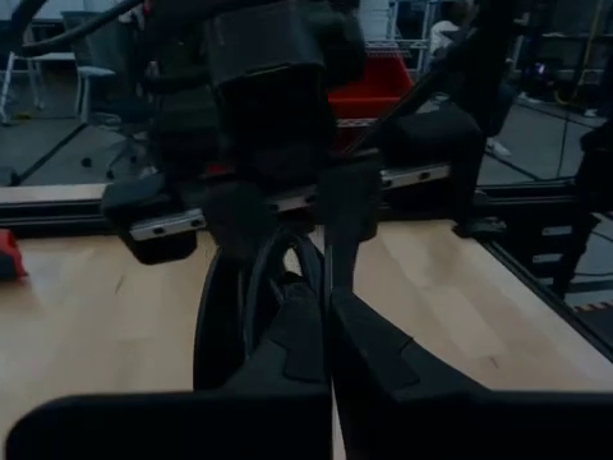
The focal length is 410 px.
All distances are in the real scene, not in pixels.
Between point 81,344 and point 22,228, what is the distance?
0.247 m

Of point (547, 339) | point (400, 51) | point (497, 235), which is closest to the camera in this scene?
point (547, 339)

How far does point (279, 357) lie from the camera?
0.067 meters

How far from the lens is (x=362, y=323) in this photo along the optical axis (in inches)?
3.23

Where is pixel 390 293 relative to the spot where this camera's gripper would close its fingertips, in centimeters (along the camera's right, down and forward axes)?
(7.9, 4.4, 31.3)

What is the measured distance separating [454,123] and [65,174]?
10.827 feet

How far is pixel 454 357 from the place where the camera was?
345 millimetres

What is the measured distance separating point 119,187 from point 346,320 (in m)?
0.159

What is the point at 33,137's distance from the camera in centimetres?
364.1

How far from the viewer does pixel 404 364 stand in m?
0.066

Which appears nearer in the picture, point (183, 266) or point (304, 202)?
point (304, 202)

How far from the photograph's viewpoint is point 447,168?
0.217 m

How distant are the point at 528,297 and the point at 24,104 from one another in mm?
5272

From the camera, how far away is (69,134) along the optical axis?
12.371 ft

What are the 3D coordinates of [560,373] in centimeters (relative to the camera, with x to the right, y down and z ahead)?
(20.1, 11.4, 33.2)

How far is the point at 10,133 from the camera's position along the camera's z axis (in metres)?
3.740

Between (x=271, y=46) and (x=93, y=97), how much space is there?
3.161m

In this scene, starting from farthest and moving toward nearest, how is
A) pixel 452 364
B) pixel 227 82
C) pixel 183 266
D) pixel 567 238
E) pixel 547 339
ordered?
pixel 567 238 → pixel 183 266 → pixel 547 339 → pixel 452 364 → pixel 227 82

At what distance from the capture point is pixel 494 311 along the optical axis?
0.402 metres

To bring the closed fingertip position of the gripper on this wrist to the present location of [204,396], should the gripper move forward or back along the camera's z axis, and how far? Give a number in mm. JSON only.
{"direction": "back", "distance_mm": 74}

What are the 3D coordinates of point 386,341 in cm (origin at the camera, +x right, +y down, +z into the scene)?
(1.4, 2.0, 7.4)

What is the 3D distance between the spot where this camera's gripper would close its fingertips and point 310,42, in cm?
11.6

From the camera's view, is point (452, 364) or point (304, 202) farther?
point (452, 364)

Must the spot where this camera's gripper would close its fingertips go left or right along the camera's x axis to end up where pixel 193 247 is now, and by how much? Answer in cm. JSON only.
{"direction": "left", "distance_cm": 7.3}

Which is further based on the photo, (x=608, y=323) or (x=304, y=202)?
(x=608, y=323)

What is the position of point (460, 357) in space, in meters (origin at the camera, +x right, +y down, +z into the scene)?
(0.127, 0.105, 0.345)

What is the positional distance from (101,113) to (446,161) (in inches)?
124.84
